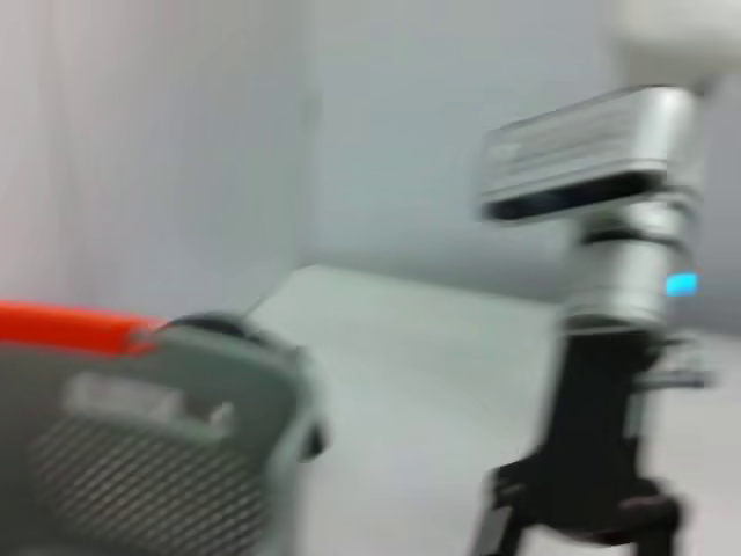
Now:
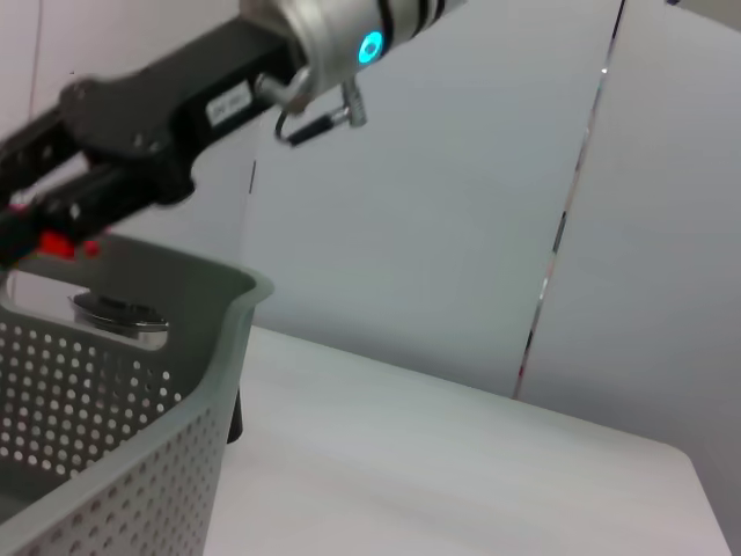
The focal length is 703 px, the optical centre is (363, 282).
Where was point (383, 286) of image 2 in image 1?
[464, 213]
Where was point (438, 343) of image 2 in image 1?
[530, 263]
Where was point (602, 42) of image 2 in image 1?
out of view
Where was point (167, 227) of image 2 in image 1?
[231, 210]
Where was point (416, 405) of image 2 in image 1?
[511, 351]
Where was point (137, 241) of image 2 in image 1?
[188, 339]
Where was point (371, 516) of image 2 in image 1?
[473, 514]
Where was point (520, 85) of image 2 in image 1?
out of view
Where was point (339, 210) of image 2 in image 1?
[405, 140]
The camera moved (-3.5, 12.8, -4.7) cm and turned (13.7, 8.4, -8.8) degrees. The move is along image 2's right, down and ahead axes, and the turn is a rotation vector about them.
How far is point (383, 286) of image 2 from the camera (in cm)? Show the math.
Match in image 1: (464, 213)
Lens distortion: small
With the camera's turn undone = (464, 213) rotated by (-13.7, -8.4, 8.8) degrees = (357, 390)
Shift in y = 390 - 286 = 104 px
Pixels from centre = 390 - 282 = 108 px
Depth = (focal length * move down - pixels from centre * move ahead) / shift = (703 * 12.8 - 108 * (-4.7)) / 104 = (8998.4 - (-507.6)) / 104 = 9506 / 104 = 91.4 cm
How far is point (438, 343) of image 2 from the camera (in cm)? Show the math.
Match in image 1: (530, 263)
Lens distortion: small
With the camera's turn undone = (530, 263) rotated by (-13.7, -8.4, 8.8) degrees = (415, 450)
Shift in y = 450 - 343 = 107 px
Pixels from centre = 450 - 282 = 168 px
Depth = (focal length * move down - pixels from centre * move ahead) / shift = (703 * 12.8 - 168 * (-4.7)) / 107 = (8998.4 - (-789.6)) / 107 = 9788 / 107 = 91.5 cm
